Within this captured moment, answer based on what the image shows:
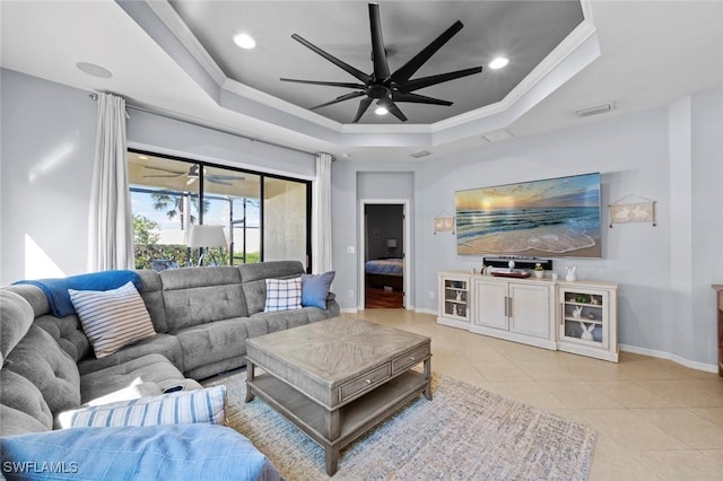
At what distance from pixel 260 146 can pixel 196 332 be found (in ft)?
9.38

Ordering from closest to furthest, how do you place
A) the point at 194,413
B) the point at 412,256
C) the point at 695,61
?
the point at 194,413 → the point at 695,61 → the point at 412,256

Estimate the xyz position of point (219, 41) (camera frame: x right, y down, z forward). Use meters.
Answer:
(-1.26, -1.77, 2.60)

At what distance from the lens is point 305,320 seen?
10.8 ft

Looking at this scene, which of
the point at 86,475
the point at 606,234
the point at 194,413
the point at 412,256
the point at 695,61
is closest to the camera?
the point at 86,475

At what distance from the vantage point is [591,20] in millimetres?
2066

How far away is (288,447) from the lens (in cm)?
184

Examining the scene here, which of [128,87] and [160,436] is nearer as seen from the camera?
[160,436]

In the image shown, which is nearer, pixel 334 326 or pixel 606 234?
pixel 334 326

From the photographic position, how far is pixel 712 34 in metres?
2.08

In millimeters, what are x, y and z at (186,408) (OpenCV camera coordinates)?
(-519, 499, 871)

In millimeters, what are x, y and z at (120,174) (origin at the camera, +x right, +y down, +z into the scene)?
(-2464, -675, 2994)

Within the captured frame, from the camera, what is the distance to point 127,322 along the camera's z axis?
89.6 inches

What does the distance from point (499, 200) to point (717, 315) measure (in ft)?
7.98

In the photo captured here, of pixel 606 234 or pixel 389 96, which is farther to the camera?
pixel 606 234

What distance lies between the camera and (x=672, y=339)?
3.13m

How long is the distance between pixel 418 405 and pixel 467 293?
240cm

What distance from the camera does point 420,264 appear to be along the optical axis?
214 inches

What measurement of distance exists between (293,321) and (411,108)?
3.12m

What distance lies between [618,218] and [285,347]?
3.98 metres

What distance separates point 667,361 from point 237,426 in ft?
13.9

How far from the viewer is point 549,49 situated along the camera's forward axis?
8.75ft

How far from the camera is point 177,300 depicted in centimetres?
283
